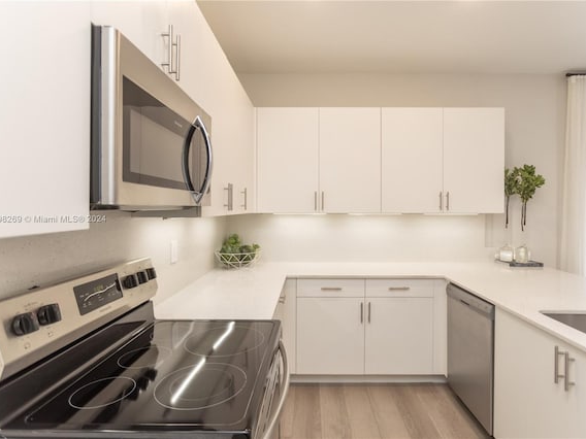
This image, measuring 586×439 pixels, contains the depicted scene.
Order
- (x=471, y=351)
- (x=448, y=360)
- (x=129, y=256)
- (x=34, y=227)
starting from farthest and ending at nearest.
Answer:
(x=448, y=360), (x=471, y=351), (x=129, y=256), (x=34, y=227)

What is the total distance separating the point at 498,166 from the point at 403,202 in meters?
0.81

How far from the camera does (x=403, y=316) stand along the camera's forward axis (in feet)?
8.99

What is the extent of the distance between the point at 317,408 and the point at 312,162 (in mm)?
1811

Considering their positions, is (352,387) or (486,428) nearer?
(486,428)

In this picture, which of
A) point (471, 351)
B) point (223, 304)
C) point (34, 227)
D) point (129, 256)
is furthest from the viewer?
point (471, 351)

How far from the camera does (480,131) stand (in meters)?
2.91

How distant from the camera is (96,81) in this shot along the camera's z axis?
2.67 feet

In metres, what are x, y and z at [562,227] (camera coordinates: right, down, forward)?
(2.40, 0.07, 3.20)

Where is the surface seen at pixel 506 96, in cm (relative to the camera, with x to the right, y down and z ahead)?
(189, -110, 322)

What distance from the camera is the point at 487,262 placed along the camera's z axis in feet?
10.5

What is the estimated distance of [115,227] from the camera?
4.71 ft

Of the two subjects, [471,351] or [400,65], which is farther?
[400,65]

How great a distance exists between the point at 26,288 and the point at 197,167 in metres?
0.62

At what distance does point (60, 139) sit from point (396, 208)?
2.59 m

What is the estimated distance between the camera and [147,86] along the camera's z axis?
0.97 metres

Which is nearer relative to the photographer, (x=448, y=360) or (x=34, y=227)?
(x=34, y=227)

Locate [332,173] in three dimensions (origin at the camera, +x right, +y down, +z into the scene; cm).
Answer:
(32, -37, 297)

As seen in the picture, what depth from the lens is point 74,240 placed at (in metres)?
1.20

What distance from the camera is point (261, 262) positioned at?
129 inches

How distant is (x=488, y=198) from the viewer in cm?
292

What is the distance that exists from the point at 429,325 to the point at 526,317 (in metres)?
1.15

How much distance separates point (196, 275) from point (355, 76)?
7.18 ft
